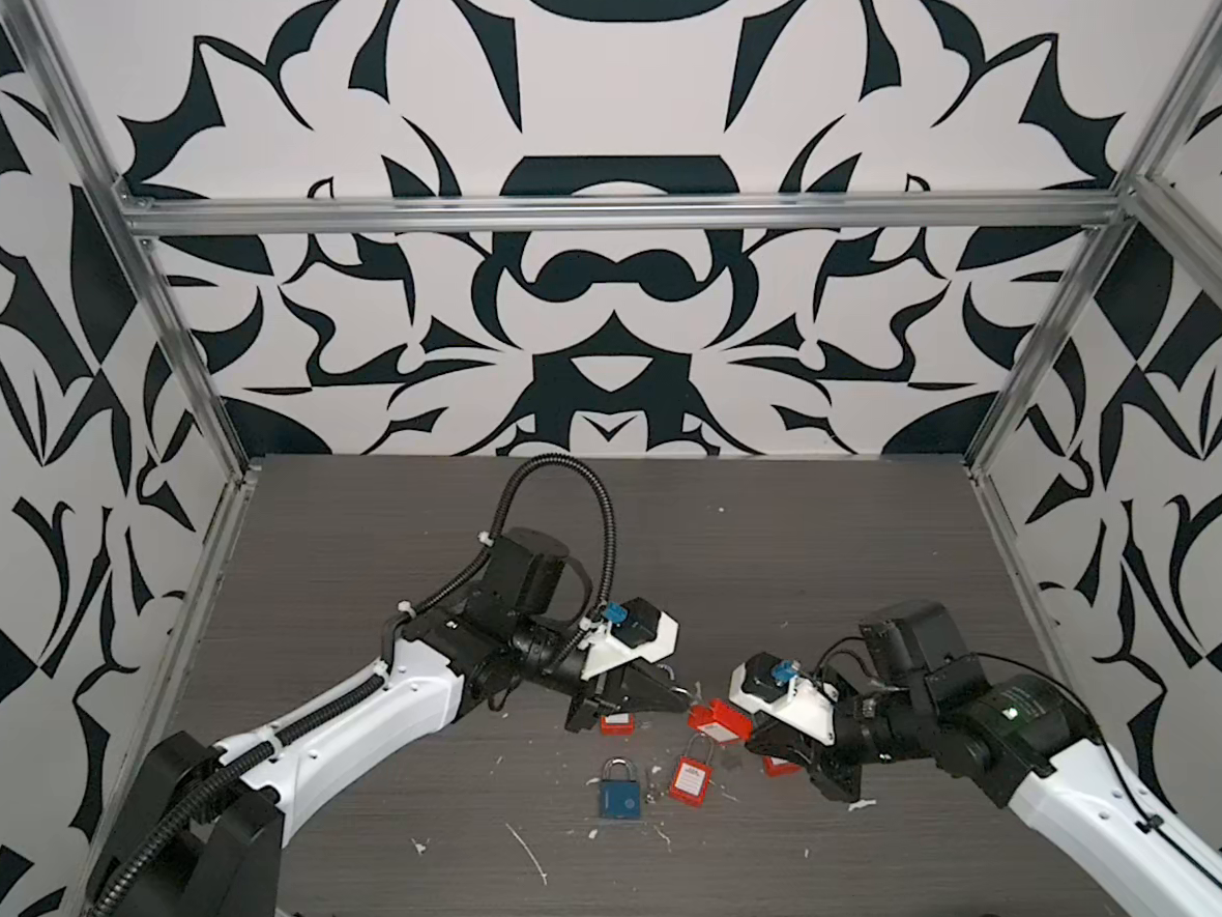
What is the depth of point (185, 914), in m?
0.431
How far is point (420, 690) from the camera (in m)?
0.564
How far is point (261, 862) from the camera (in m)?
0.445
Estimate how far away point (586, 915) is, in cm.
82.0
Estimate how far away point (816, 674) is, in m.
0.700
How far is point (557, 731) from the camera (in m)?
0.956
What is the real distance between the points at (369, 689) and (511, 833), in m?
0.411
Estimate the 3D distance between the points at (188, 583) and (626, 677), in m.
0.782
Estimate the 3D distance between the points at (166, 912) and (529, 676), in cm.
33.0
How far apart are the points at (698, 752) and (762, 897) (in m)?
0.168
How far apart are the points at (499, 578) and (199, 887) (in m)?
0.312
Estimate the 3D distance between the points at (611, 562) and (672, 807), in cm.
39.0
